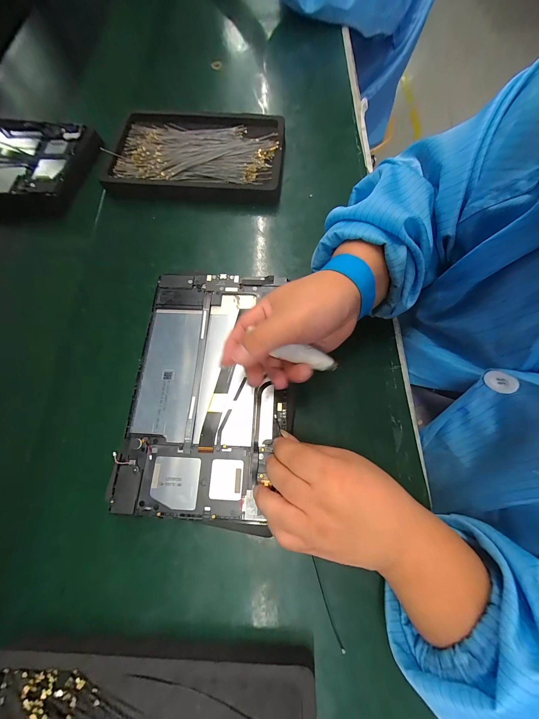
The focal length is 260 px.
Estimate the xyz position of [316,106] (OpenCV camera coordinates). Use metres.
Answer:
(0.083, -0.443, 0.452)

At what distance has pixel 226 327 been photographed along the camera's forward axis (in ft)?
0.91

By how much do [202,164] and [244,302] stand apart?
9.40 inches

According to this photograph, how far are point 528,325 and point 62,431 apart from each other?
0.70 meters

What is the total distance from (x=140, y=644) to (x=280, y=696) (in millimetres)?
112

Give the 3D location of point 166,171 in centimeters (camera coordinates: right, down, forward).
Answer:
(-14.5, -26.4, 36.2)

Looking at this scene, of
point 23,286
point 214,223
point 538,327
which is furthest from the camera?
point 23,286

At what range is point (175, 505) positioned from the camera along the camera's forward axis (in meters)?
0.22

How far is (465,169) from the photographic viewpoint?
185 mm

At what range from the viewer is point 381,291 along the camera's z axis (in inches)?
8.73

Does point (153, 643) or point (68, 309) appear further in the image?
point (68, 309)

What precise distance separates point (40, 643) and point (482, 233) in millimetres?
454

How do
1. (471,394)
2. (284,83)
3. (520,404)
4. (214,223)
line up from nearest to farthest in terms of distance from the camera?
(520,404), (471,394), (214,223), (284,83)

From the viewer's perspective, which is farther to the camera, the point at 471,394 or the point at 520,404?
the point at 471,394

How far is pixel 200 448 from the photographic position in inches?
9.25

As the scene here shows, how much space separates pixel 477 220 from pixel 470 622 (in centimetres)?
25.8

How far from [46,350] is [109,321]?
0.13 m

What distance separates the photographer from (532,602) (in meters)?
0.13

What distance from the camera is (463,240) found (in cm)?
20.6

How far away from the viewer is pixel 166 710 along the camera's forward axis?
0.19m

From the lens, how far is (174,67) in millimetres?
472

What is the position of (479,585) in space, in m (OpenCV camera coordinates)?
(0.126, 0.136, 0.155)

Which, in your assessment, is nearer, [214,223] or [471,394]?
[471,394]
